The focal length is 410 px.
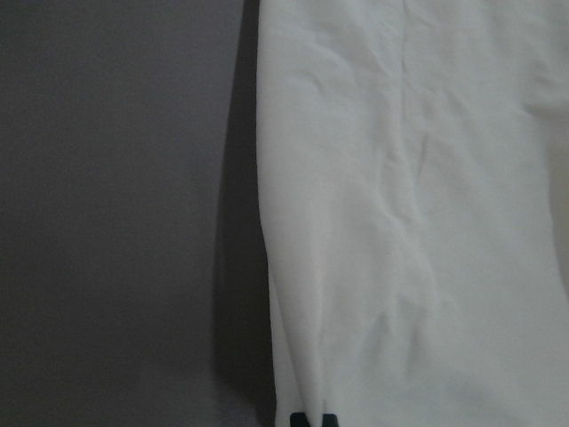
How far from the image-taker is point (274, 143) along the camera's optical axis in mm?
165

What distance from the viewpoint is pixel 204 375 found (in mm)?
152

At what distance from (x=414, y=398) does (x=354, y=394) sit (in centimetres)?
3.2

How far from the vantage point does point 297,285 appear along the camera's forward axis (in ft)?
0.49

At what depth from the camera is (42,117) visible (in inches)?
5.76

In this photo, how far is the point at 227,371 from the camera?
15.4cm

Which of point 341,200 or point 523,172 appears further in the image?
point 523,172

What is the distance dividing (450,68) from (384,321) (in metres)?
0.14

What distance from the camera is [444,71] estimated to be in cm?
21.1

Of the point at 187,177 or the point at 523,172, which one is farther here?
the point at 523,172

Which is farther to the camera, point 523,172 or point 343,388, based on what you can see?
point 523,172

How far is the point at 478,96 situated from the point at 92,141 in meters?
0.19

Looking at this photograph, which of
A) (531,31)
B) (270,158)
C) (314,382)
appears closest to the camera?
(314,382)

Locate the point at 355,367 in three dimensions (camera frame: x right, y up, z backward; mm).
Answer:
(26, -56, -152)

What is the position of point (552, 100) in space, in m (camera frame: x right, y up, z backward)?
(0.150, 0.065, -0.231)

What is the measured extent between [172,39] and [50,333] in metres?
0.12

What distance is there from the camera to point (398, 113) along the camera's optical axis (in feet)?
0.64

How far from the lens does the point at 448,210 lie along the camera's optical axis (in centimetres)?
19.9

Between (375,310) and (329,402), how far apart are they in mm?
38

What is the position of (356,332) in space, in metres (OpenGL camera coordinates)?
(0.027, -0.043, -0.154)

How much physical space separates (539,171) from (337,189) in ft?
0.43

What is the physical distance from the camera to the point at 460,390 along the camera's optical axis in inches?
7.04

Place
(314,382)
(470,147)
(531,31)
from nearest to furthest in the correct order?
(314,382) → (470,147) → (531,31)
